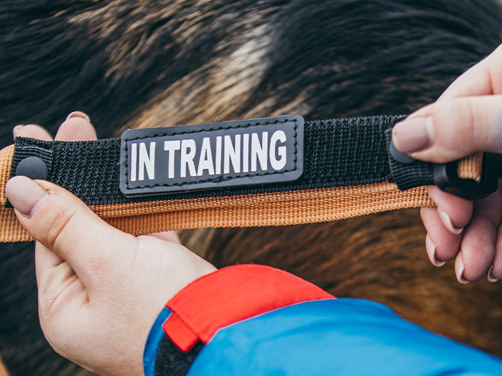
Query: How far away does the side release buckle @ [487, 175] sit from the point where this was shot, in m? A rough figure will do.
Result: approximately 0.47 metres
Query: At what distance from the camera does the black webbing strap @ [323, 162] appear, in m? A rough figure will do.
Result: approximately 0.48 metres
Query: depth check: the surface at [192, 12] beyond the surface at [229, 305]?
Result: yes
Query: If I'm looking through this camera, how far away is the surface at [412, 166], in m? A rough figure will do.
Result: approximately 0.48 metres
